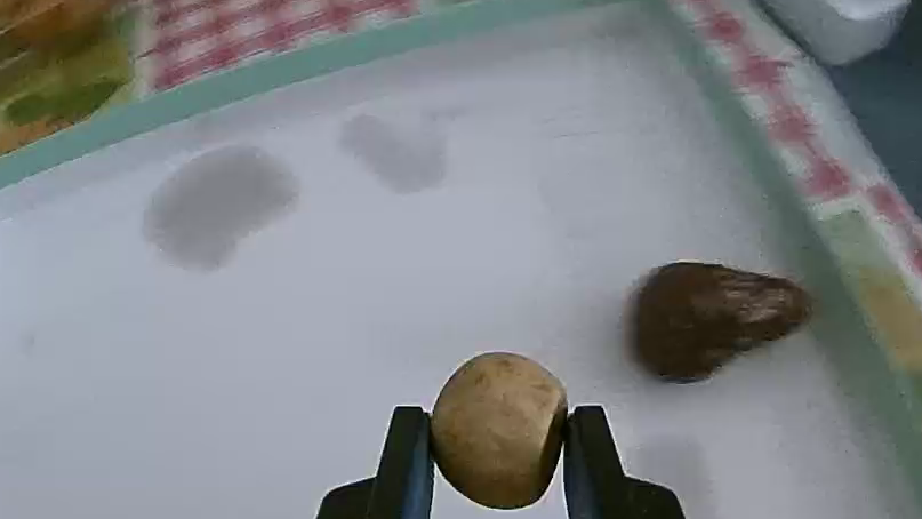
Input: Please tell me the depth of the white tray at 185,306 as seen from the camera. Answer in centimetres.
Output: 21.7 centimetres
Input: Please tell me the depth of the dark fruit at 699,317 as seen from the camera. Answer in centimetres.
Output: 18.1 centimetres
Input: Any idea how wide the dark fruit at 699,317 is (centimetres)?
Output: 2.8 centimetres
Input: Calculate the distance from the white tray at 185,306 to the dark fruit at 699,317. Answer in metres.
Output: 0.161 metres
